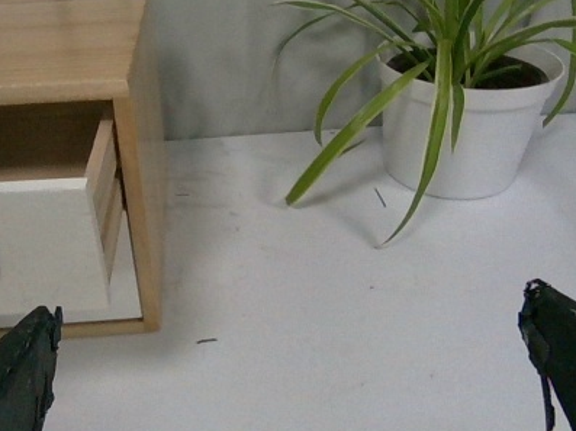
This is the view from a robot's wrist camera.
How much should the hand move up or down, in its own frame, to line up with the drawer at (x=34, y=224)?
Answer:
You'd move 0.087 metres down.
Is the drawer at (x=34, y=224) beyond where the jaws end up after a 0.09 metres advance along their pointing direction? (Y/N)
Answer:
Y
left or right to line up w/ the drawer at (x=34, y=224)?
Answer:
It's left for the drawer at (x=34, y=224).
